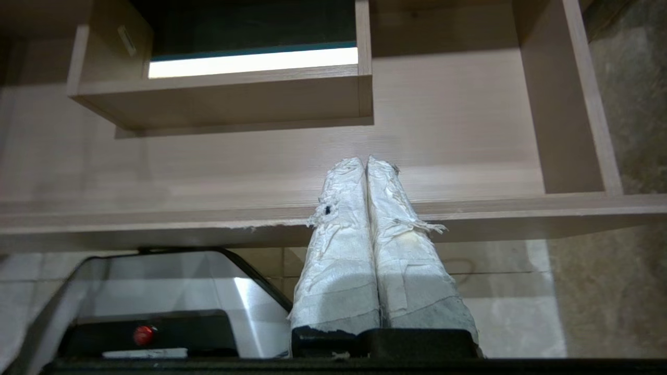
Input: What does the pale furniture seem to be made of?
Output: It seems to be made of light-coloured wood or wood-look board.
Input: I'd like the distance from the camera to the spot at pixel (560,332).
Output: ~68.2 centimetres
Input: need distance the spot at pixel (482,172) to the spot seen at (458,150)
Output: ~4.9 centimetres
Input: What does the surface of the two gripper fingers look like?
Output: It is wrinkled and frayed, with ragged bits sticking out.
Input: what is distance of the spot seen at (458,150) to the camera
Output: ~52.1 centimetres
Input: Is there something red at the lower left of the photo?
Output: Yes, there is a small round red spot on a black part there.
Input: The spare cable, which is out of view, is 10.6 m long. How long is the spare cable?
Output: 10.6 m
